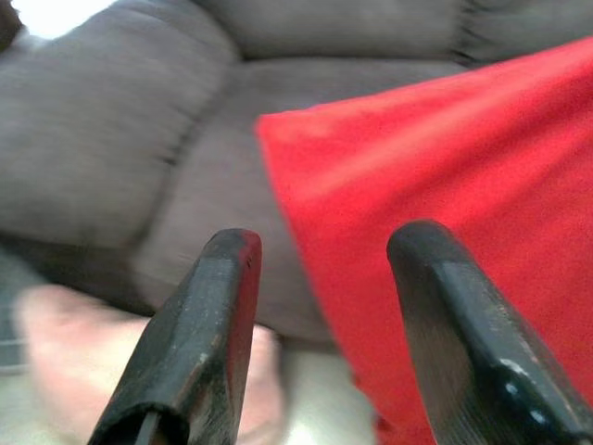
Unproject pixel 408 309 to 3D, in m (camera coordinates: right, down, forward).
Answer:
(0.025, 0.020, 0.087)

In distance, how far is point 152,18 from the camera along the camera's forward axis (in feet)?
2.178

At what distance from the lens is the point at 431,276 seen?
0.073 metres

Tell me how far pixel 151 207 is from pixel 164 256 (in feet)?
0.212

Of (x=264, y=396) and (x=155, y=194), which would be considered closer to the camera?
(x=155, y=194)

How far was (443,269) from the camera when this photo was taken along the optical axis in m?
0.072

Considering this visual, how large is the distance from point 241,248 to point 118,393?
34 millimetres

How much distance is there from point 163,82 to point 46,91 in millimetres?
157

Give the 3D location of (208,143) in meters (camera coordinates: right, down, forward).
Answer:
(-0.137, -0.122, 0.572)

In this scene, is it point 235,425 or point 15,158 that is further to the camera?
point 15,158

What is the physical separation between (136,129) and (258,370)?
14.37 inches

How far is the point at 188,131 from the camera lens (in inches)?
22.66

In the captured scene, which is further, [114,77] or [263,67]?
[263,67]

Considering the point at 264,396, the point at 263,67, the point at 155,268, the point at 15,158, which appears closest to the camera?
the point at 15,158

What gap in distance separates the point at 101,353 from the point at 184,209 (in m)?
0.248

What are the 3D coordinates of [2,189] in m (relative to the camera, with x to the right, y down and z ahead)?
(-0.308, -0.035, 0.388)

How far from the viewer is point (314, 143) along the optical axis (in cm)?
30.1

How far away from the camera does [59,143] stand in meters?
0.423

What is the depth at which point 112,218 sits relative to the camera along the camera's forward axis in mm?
430

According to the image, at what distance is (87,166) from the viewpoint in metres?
0.425

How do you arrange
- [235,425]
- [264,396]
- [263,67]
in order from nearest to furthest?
[235,425], [264,396], [263,67]

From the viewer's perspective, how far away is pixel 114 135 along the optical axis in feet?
1.522

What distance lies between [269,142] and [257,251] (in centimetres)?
24.4
